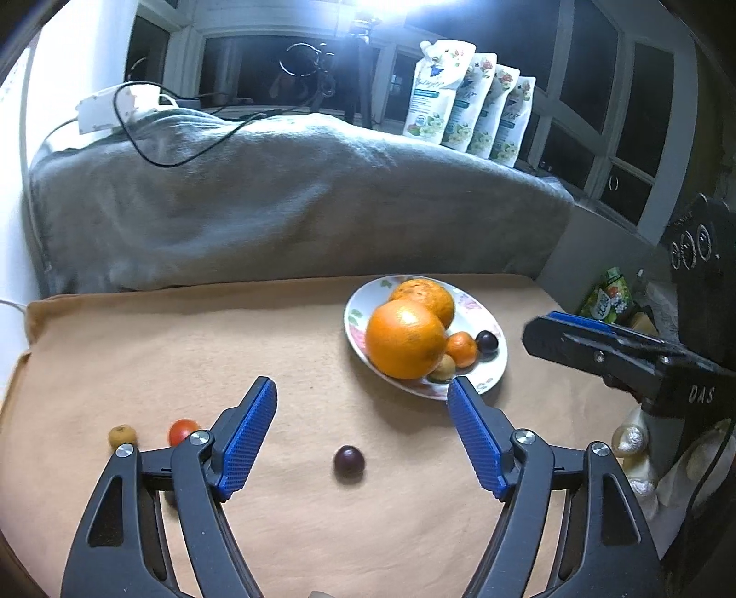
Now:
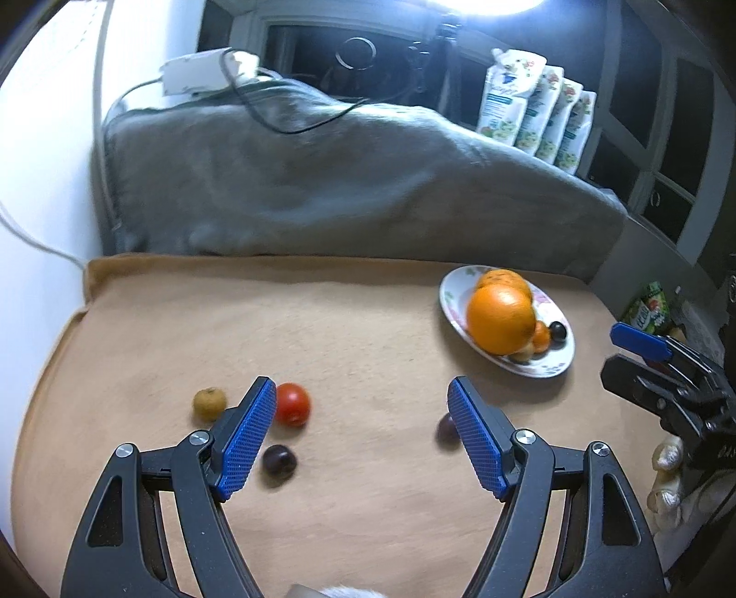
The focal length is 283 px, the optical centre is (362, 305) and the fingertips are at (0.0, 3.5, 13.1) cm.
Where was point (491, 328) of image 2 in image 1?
[387, 353]
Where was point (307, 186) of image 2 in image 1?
[201, 214]
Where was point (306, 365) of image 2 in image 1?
[206, 399]
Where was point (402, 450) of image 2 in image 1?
[297, 485]
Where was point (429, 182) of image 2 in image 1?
[325, 194]
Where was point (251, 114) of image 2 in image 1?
[139, 152]
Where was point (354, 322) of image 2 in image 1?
[255, 351]
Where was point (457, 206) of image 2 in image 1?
[363, 215]
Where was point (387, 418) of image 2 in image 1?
[281, 452]
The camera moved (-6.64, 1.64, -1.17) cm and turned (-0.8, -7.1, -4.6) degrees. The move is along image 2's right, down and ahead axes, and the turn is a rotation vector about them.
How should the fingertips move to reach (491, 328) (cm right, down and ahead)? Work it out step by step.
Same point in image 1: (387, 353)
Lens distortion: too large to triangulate
Estimated depth ≈ 21.6 cm
Right of the camera ≈ 10.6 cm
Down from the camera ≈ 1.8 cm
From the fingertips = (right, down, depth) - fingertips = (10.6, 1.8, 21.6) - (0.0, 3.5, 13.1) = (10.6, -1.7, 8.5) cm
If I closed now, would that point be between the fingertips? no
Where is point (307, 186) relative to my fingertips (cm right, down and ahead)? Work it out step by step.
Same point in image 1: (201, 214)
Lens distortion: too large to triangulate
Estimated depth ≈ 26.5 cm
Right of the camera ≈ -5.5 cm
Down from the camera ≈ -12.1 cm
From the fingertips = (right, down, depth) - fingertips = (-5.5, -12.1, 26.5) - (0.0, 3.5, 13.1) = (-5.5, -15.6, 13.4) cm
If I closed now, would that point be between the fingertips? no
